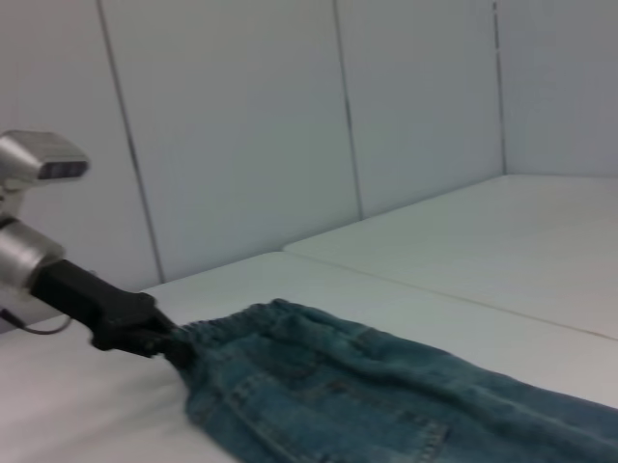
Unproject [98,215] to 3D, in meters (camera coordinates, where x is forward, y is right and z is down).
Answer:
(0.832, -0.307, -0.024)

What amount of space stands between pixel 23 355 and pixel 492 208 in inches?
29.32

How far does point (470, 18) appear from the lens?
1139 millimetres

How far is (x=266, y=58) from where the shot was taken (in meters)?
0.925

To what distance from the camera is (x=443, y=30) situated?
1.108 metres

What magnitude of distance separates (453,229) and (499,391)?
519mm

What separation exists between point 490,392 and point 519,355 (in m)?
0.082

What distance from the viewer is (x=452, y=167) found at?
3.872 feet

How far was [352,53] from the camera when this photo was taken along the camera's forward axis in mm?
1009

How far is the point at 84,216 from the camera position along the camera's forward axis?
2.700 ft

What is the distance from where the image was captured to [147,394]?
0.536m

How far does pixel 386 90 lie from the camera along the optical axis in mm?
1060

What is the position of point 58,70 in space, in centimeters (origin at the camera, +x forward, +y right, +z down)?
(77.1, -33.5, -21.2)

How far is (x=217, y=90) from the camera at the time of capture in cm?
89.0

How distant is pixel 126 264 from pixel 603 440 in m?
0.687

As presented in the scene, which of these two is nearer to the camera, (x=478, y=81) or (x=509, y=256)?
(x=509, y=256)

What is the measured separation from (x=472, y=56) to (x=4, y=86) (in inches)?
32.68

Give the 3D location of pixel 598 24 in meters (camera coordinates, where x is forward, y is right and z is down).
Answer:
(1.017, 0.487, -0.359)

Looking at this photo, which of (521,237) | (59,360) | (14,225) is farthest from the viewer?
(521,237)

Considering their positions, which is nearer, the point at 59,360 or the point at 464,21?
the point at 59,360

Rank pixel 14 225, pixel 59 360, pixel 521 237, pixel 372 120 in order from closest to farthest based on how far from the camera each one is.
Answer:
pixel 14 225 < pixel 59 360 < pixel 521 237 < pixel 372 120

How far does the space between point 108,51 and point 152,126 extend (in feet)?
0.373
